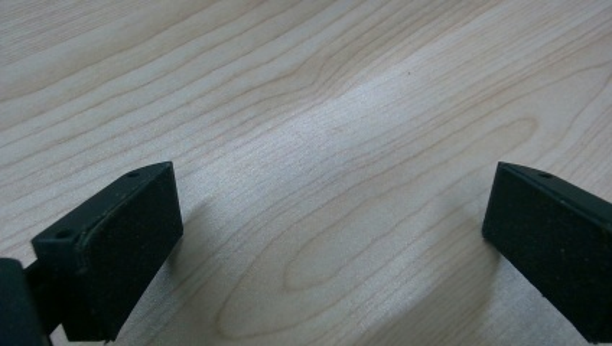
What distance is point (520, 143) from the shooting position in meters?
0.108

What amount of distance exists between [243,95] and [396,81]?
0.058 meters

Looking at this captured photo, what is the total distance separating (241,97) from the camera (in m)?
0.115

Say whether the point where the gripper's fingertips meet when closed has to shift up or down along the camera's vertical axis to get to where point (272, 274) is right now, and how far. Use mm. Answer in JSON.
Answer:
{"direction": "down", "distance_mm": 27}

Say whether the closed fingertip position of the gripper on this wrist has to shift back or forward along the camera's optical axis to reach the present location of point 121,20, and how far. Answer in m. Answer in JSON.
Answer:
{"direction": "forward", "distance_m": 0.020}

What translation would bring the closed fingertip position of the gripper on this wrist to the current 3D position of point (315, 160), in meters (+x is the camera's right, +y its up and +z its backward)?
(-0.007, 0.006, 0.007)

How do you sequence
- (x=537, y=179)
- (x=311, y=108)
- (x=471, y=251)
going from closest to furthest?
(x=537, y=179) → (x=471, y=251) → (x=311, y=108)

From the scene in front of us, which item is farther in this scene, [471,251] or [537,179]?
[471,251]

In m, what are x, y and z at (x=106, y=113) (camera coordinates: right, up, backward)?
(-0.072, 0.022, -0.112)

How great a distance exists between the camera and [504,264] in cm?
9.1

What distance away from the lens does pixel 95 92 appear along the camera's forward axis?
0.381 ft

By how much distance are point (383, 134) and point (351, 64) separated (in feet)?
0.109

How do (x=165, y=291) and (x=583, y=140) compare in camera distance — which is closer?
(x=165, y=291)

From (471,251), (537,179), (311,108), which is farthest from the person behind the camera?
(311,108)

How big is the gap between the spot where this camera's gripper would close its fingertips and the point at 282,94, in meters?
0.037

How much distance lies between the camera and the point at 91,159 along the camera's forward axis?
105 mm

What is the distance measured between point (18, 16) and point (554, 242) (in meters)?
0.203

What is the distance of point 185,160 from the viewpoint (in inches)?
4.13

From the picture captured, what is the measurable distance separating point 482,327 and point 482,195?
39mm

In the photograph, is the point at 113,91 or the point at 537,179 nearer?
the point at 537,179

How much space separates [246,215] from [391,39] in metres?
0.091

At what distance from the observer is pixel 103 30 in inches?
5.08

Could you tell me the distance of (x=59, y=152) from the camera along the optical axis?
10.6 cm

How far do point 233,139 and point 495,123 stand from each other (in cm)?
9.3

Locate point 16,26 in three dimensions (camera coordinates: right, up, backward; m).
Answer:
(-0.120, 0.061, -0.129)

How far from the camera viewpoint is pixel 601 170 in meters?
0.104

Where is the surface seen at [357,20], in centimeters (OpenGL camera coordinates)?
(2.2, 6.4, -13.2)
